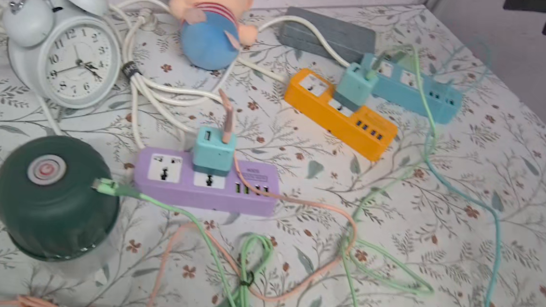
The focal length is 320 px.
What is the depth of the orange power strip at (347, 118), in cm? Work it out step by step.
Real size ≈ 15.7 cm
Opposite edges: (290, 79), (388, 146)
Size in the image = √((388 - 290)² + (146 - 79)²) = 119 px
Depth = focal length × real size / size in the image = 320 × 15.7 / 119 = 42.2 cm
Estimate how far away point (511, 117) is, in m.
0.53
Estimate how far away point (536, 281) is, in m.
0.38
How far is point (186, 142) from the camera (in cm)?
41.0
